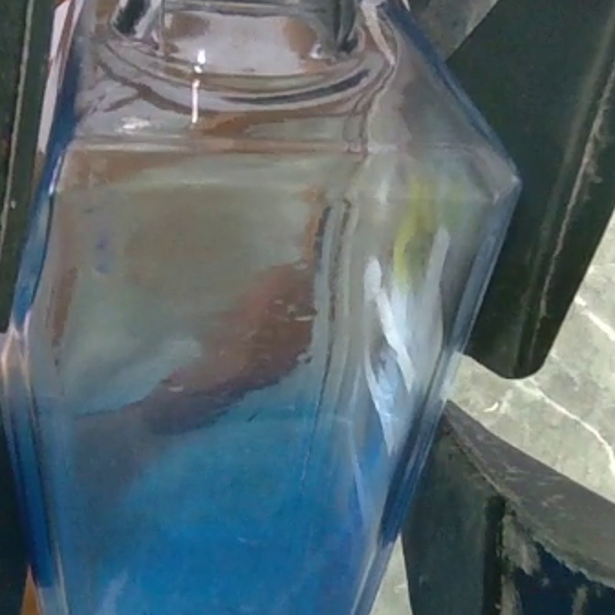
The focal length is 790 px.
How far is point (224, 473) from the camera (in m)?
0.102
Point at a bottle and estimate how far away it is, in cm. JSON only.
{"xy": [271, 207], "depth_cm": 8.4}
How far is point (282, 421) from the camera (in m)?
0.099
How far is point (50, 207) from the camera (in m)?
0.081
